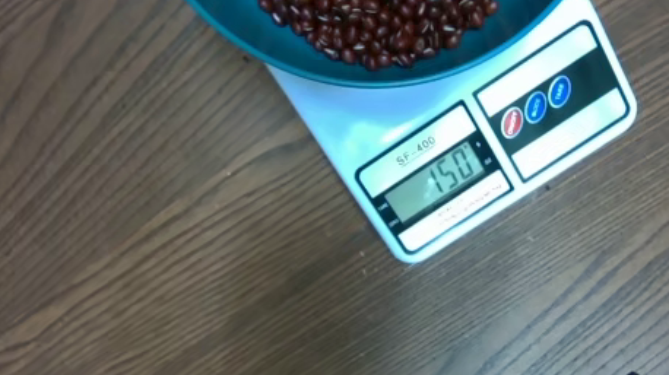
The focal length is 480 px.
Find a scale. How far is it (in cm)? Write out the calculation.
Location: (444, 146)
Edge pixels: (338, 170), (592, 7)
Size in pixels = sqrt((592 - 338)**2 + (170 - 7)**2) = 302 px
Real size ~ 15.2 cm
Distance from the camera = focal length * real size / size in pixels = 480 * 15.2 / 302 = 24.2 cm
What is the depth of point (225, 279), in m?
0.279
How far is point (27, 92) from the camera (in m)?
0.260
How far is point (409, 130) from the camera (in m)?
0.245
